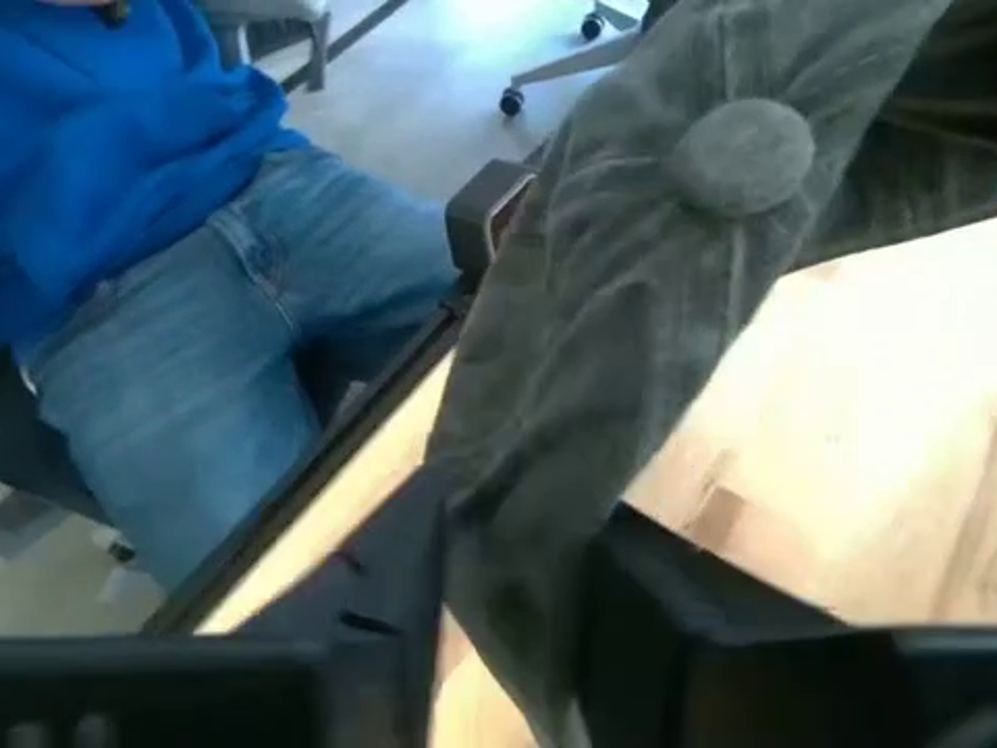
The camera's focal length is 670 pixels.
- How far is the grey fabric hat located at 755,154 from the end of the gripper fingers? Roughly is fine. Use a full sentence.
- From the end effector fingertips to the grey fabric hat located at 755,154 it is 60 mm.
